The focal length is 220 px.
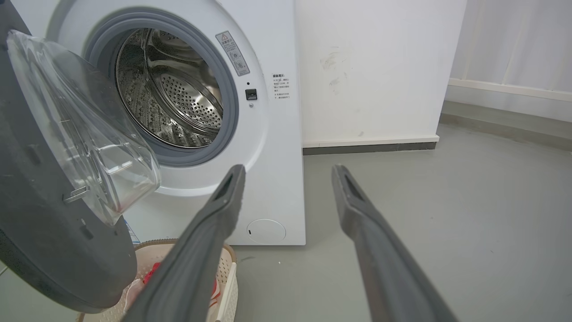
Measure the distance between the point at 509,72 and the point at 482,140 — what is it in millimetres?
449

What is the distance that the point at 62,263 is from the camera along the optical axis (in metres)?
0.18

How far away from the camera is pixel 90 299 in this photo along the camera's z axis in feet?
0.68

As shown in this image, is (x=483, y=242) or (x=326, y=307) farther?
(x=483, y=242)

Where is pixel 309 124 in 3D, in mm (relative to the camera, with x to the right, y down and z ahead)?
(130, -172, 1093)

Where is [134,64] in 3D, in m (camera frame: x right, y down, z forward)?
(-0.495, -0.317, 0.722)

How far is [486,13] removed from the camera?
45.50 inches

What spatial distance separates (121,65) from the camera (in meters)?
0.56

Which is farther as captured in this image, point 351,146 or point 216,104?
point 351,146

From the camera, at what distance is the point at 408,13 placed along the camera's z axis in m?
0.83

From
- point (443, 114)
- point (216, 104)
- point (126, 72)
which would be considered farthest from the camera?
point (443, 114)

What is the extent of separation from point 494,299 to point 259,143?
69.3 centimetres

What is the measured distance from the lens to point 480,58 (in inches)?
49.64

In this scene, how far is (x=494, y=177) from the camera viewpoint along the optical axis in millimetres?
881

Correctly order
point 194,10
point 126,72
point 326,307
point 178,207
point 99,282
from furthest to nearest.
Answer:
1. point 126,72
2. point 178,207
3. point 326,307
4. point 194,10
5. point 99,282

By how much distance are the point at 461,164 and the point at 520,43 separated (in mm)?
807

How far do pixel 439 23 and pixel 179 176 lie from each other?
1.09 metres

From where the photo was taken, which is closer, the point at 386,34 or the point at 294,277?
the point at 294,277

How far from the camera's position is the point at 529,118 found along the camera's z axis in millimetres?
1178

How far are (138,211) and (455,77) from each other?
1.84 m

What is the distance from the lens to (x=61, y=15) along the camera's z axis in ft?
1.31

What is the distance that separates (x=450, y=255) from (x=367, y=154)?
0.60 meters

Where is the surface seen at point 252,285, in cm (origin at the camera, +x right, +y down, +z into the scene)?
(-8.7, 35.3, 61.2)
